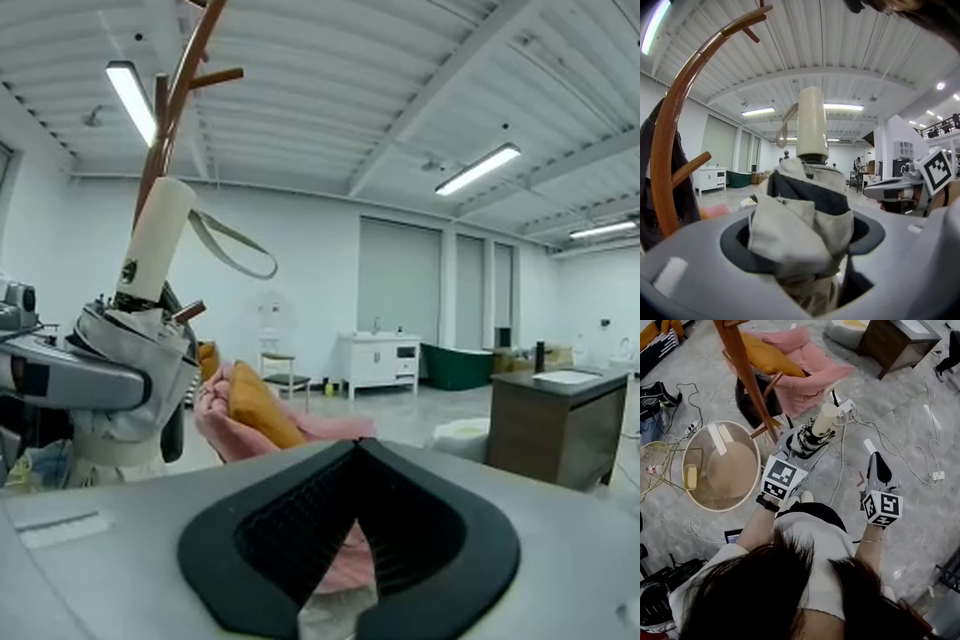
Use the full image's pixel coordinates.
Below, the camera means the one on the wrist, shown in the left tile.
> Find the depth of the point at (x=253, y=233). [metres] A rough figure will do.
~3.3 meters
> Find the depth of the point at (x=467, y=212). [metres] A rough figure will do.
~3.5 meters
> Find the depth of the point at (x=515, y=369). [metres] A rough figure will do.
~3.3 meters
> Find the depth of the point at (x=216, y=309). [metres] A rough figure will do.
~3.3 meters
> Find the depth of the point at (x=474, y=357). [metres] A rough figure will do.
~3.5 meters
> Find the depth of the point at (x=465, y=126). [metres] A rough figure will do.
~2.0 meters
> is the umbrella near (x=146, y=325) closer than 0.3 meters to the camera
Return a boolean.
true
